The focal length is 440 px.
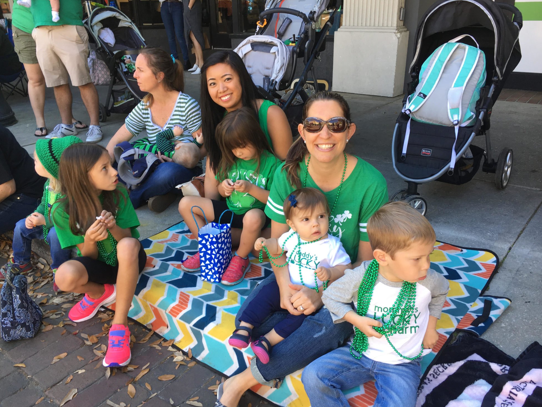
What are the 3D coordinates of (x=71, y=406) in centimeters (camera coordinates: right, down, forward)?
(-98, 99, 217)

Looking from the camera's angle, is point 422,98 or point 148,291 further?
point 422,98

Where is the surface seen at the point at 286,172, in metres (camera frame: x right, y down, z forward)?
(0.08, -0.16, 2.32)

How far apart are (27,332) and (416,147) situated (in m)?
2.90

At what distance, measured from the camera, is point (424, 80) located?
357 centimetres

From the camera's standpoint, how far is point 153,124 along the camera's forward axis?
379 cm

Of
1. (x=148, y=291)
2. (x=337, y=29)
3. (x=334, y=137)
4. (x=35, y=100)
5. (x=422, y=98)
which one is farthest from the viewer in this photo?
(x=337, y=29)

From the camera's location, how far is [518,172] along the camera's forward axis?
4.16 meters

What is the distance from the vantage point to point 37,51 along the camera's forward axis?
17.3 ft

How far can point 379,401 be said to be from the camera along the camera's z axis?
1779 mm

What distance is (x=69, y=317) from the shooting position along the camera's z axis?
9.03ft

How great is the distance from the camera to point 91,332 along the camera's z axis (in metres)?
2.66

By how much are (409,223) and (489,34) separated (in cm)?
285

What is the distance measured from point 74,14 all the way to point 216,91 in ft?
11.0

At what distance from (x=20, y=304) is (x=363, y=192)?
206 centimetres

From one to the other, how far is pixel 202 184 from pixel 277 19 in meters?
2.66

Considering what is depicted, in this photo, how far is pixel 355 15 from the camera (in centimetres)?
702

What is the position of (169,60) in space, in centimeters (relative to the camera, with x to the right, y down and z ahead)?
(-84, -119, 369)

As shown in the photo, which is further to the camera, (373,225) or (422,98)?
(422,98)

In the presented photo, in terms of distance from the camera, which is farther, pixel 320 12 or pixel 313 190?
pixel 320 12

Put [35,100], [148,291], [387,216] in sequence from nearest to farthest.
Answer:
[387,216] < [148,291] < [35,100]

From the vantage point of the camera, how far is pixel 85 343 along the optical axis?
257 cm

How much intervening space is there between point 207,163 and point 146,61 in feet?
3.70
